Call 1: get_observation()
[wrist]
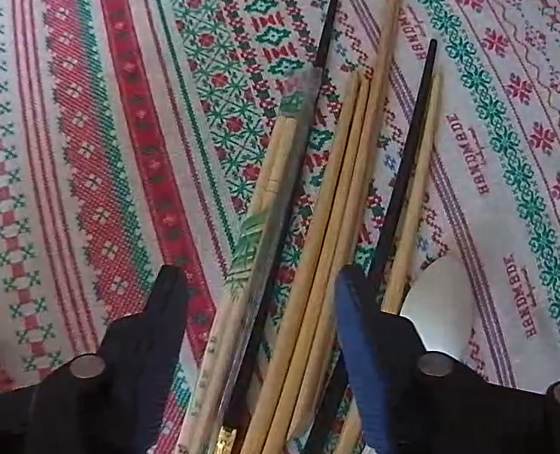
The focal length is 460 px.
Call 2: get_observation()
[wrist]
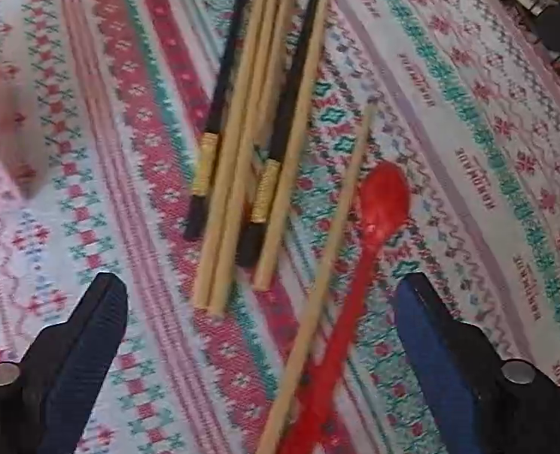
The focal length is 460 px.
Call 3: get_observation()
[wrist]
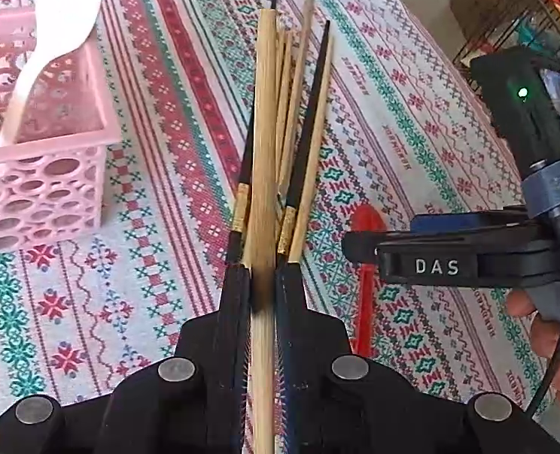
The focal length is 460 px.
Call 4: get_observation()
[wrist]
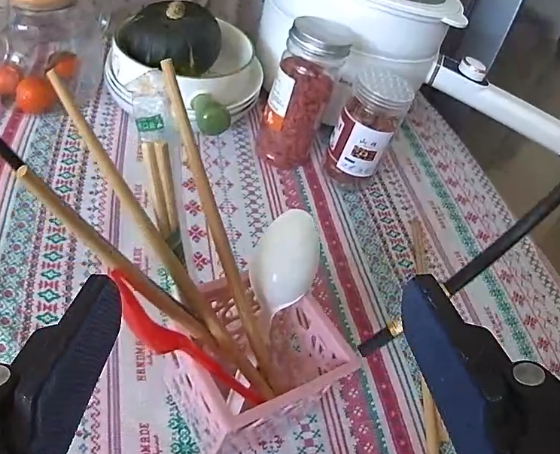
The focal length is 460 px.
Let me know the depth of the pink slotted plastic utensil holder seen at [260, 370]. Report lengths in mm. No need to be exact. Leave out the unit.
255

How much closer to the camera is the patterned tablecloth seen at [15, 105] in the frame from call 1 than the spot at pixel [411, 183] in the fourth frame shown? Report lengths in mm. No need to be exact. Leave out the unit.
344

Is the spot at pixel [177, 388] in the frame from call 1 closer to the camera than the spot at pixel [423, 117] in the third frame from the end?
yes

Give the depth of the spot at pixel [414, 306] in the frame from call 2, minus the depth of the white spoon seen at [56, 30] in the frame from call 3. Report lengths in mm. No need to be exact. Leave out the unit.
-53

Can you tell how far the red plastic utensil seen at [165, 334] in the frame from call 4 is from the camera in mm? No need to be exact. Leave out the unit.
179

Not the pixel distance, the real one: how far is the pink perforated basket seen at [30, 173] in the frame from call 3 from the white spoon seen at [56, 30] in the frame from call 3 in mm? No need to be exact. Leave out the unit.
60

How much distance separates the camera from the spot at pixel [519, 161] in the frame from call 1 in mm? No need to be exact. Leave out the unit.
208

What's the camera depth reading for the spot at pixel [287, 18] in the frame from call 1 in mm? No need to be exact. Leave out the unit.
207

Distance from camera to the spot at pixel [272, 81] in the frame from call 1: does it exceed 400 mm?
no

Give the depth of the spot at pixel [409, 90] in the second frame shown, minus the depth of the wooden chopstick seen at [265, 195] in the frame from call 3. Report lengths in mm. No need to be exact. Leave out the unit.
135

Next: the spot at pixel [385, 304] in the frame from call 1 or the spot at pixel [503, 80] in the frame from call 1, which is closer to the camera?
spot at pixel [385, 304] in the frame from call 1

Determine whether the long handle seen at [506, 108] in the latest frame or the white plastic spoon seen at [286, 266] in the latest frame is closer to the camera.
white plastic spoon

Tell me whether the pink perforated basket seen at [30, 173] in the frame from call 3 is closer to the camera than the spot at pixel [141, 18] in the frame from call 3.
yes

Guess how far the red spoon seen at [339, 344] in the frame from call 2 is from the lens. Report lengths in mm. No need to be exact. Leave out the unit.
206

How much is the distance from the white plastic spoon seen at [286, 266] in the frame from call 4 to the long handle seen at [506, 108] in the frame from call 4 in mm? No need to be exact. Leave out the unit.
424

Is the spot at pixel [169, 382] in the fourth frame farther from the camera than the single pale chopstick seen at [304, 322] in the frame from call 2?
yes

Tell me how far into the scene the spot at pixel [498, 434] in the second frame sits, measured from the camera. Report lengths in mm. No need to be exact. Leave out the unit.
68

